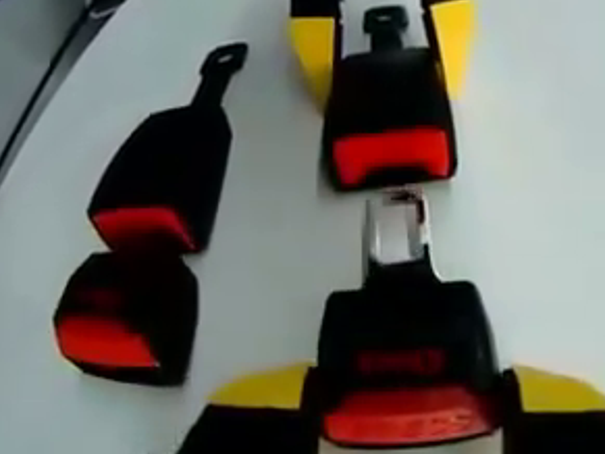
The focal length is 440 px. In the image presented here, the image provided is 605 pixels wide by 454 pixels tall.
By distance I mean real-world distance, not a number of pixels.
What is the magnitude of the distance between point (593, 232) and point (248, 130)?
16.7 cm

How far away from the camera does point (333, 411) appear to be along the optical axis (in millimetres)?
107

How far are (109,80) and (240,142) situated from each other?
0.160 meters

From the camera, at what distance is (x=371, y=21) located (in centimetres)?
24.7

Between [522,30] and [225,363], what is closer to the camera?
[225,363]

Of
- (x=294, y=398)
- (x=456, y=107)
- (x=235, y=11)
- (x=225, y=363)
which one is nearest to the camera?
(x=294, y=398)

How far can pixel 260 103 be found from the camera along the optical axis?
23.1 cm

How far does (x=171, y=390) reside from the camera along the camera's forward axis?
14.8 cm

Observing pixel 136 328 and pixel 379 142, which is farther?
pixel 379 142

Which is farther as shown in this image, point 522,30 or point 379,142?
point 522,30

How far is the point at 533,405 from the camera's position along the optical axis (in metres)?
0.080

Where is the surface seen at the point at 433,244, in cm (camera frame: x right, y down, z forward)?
(4.7, 0.7, 15.5)

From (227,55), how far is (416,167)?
0.159m

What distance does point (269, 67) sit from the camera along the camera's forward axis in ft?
0.823

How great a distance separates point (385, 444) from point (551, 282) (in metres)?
0.081

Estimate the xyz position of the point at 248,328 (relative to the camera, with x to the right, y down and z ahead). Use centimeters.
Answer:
(-2.0, 3.6, 15.5)

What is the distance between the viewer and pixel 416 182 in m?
0.169

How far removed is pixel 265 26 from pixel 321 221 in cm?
18.0

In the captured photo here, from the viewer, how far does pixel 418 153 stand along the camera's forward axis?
0.511 feet

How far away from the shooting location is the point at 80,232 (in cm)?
20.8

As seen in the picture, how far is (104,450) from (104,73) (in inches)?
10.77

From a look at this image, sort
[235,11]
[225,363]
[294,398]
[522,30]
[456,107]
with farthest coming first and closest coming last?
[235,11] → [522,30] → [456,107] → [225,363] → [294,398]

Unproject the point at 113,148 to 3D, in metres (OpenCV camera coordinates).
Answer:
(-0.114, -0.042, 0.242)
